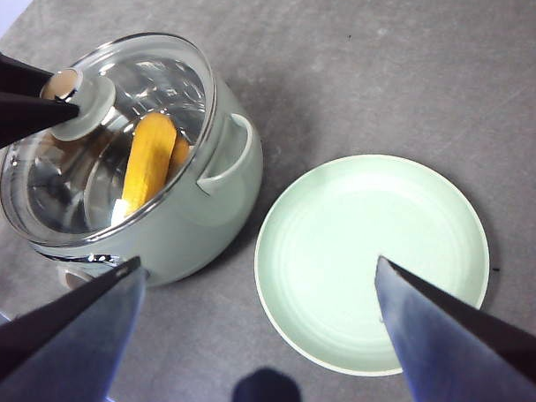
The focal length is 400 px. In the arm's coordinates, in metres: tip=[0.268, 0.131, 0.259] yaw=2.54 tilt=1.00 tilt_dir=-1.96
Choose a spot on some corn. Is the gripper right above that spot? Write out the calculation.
Corn: at (147, 161)
Where the gripper would land: (350, 383)
Error right in the picture ≈ -0.173 m
Error up in the picture ≈ 0.200 m
Picture right, in the arm's axes = (cos(yaw), sin(yaw)) = (cos(2.54), sin(2.54)) = (-0.824, 0.566)
Picture up, in the arm's axes = (-sin(yaw), cos(yaw)) = (-0.566, -0.824)
Move = error right × picture right + error up × picture up = -0.173 × (-0.824, 0.566) + 0.200 × (-0.566, -0.824) = (0.029, -0.263) m
Target = tip + move = (0.268, 0.131) + (0.029, -0.263) = (0.297, -0.132) m
Distance to move = √(0.029² + (-0.263)²) = 0.265 m
Lined up (within 0.02 m)? 0.265 ≥ 0.02, so no
